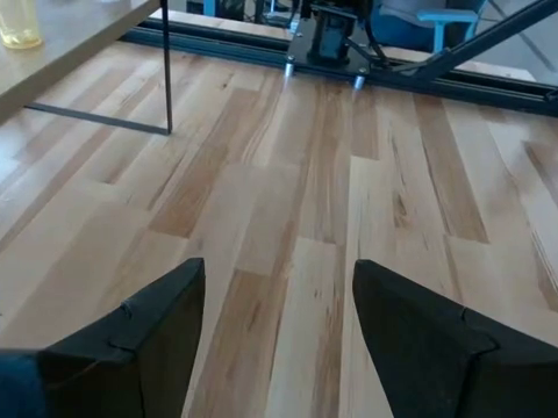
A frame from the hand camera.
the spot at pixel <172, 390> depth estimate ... 7.3 centimeters.
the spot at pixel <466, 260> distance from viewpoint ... 34.7 centimeters.
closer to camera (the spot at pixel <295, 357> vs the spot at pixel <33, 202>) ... The spot at pixel <295, 357>.
